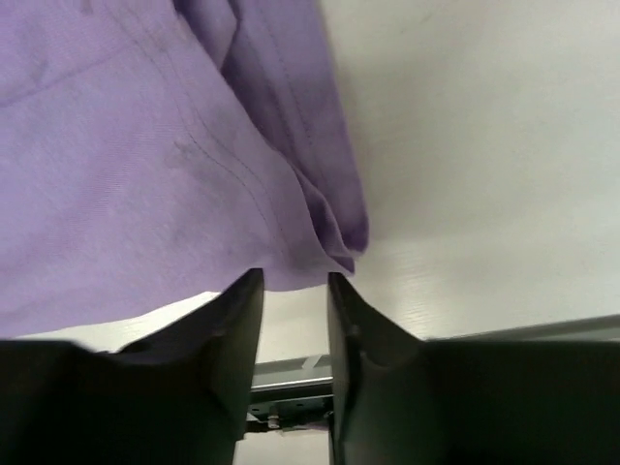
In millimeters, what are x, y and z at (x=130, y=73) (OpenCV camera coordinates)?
(-56, -51, 116)

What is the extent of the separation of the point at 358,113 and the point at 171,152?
0.069 meters

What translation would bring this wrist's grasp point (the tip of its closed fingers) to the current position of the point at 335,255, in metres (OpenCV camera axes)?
(0.018, -0.009, 0.023)

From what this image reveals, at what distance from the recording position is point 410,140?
0.445 ft

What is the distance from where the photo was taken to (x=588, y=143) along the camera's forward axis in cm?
13.8

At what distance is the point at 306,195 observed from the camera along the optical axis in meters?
0.150

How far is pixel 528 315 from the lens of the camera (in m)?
0.227

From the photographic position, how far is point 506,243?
17.8cm

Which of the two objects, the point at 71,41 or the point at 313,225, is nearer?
the point at 71,41

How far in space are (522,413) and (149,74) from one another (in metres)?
0.127

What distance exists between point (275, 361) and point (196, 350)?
0.722 feet

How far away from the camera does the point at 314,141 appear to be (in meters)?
0.136

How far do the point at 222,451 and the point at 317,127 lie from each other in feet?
0.332

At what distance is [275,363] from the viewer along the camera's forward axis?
0.930ft

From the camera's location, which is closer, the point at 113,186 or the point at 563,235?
the point at 113,186

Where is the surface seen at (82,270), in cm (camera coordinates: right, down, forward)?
(-11.5, 1.6, 19.1)

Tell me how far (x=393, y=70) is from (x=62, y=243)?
163mm

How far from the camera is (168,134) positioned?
13.3 cm

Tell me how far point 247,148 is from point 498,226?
0.115 metres

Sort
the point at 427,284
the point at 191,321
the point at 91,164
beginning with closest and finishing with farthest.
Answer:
the point at 191,321
the point at 91,164
the point at 427,284

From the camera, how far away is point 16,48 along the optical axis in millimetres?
110

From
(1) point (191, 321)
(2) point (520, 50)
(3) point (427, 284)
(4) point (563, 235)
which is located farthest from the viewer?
(3) point (427, 284)

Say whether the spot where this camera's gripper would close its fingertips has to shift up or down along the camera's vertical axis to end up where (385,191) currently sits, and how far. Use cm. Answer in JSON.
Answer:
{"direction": "up", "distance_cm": 3.5}

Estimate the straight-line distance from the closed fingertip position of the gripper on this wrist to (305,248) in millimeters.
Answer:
23

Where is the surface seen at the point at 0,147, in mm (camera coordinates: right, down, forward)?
(-112, -33, 136)

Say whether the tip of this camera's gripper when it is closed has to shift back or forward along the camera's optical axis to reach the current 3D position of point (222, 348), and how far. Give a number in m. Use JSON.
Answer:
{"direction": "back", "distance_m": 0.067}
